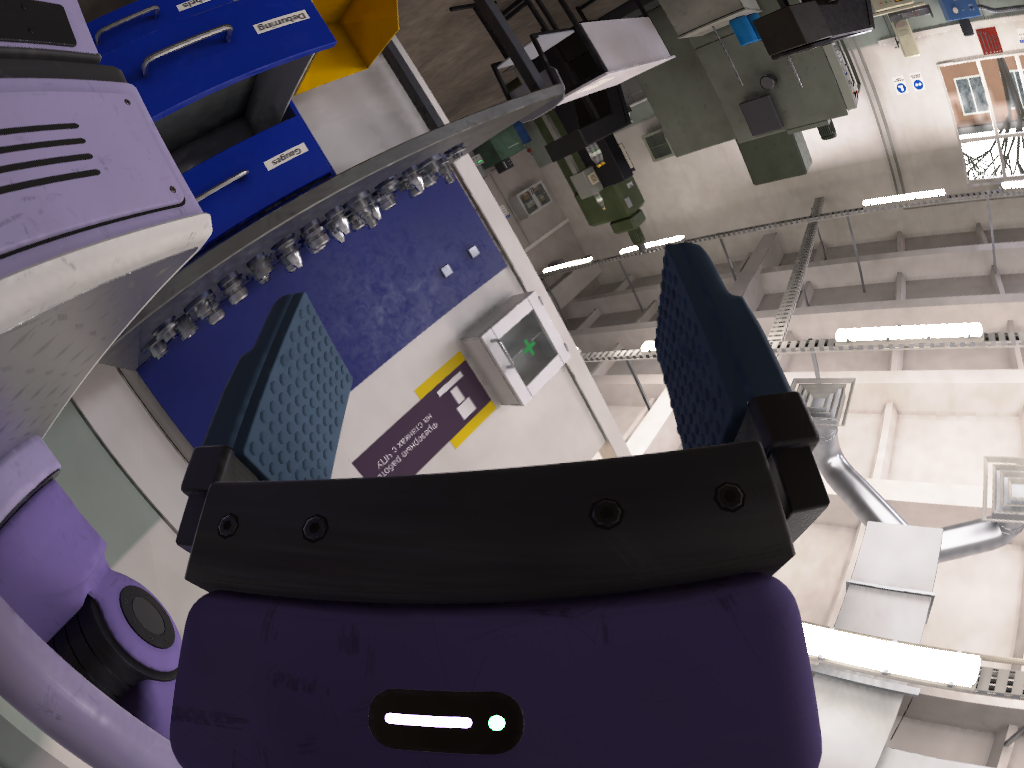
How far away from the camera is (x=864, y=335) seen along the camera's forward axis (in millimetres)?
2883

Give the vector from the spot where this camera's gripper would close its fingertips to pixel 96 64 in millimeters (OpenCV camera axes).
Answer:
(-249, -178, 34)

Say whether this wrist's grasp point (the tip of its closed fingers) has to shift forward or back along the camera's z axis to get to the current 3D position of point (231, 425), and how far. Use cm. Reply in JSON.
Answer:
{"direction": "back", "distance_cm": 4.0}

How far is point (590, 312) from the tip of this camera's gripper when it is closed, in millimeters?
10029

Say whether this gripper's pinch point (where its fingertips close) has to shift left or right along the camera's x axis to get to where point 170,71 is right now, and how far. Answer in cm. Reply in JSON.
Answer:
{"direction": "left", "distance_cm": 48.8}

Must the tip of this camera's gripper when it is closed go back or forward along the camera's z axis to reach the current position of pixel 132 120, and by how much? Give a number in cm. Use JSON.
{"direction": "forward", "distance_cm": 5.5}

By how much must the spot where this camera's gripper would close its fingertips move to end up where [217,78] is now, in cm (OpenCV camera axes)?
(-42.8, -43.2, 37.5)

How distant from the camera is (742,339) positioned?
0.087 metres

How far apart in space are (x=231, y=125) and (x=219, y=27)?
0.535m

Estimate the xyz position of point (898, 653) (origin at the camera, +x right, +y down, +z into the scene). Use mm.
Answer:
(1550, 1081, 1241)

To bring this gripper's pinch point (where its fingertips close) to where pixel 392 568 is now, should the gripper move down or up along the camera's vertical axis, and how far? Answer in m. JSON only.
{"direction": "down", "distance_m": 0.044}

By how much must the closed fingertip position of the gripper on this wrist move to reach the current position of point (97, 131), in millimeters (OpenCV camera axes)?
(-211, -114, 27)

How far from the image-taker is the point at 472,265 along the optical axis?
1.786 meters

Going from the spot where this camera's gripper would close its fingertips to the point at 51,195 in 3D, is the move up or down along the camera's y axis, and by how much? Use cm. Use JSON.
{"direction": "up", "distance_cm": 6.3}

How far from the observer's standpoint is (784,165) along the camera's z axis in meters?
4.294

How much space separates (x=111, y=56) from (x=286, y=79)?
38.6 cm

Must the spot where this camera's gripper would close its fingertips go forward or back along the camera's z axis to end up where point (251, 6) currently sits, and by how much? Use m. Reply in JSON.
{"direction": "forward", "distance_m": 0.386}

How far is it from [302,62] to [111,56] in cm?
35.8

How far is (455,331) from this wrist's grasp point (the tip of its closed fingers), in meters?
1.721

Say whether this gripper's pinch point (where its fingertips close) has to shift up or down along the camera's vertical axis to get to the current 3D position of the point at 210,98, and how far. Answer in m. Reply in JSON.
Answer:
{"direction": "up", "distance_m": 0.580}
